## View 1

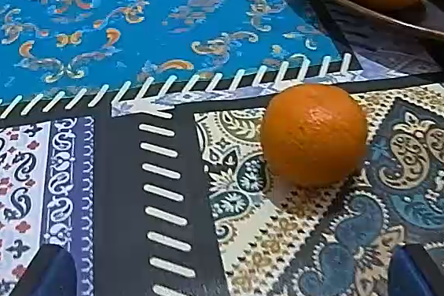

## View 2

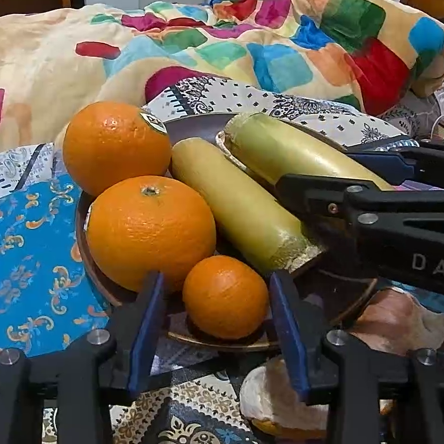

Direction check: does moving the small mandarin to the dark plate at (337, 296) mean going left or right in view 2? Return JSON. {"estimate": "right"}
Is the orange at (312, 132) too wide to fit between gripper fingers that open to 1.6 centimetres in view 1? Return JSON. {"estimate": true}
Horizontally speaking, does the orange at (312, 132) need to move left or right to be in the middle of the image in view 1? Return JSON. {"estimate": "left"}
